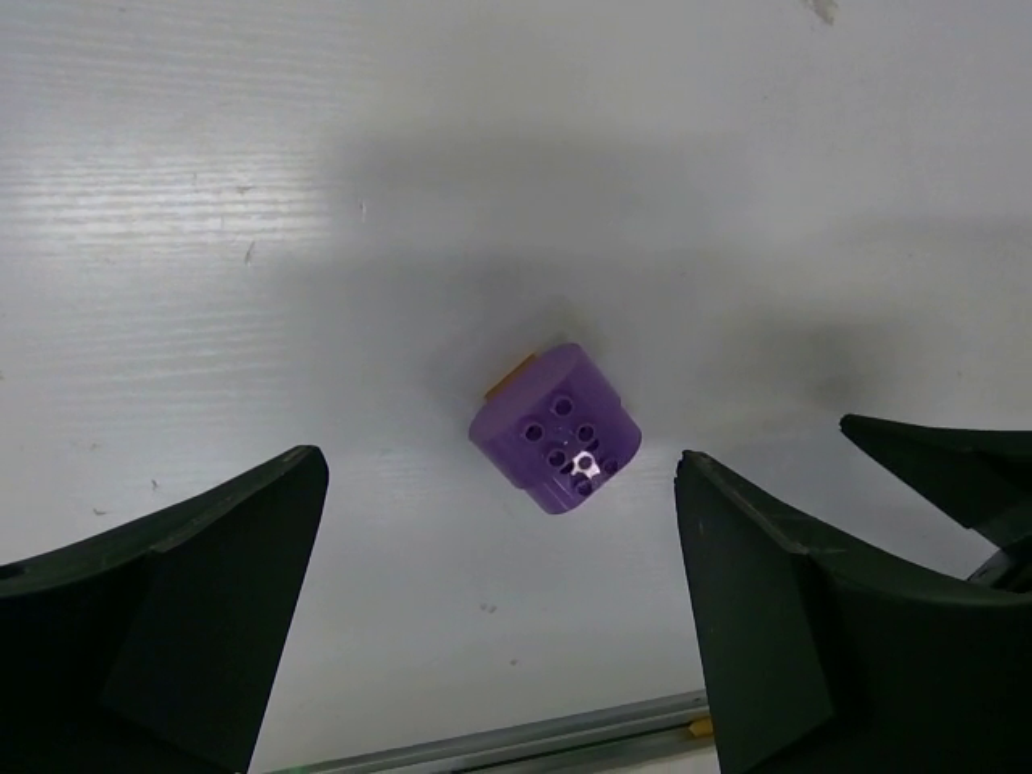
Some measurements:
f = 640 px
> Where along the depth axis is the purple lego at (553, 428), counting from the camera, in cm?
26.2
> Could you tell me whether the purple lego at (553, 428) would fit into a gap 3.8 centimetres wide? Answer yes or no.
no
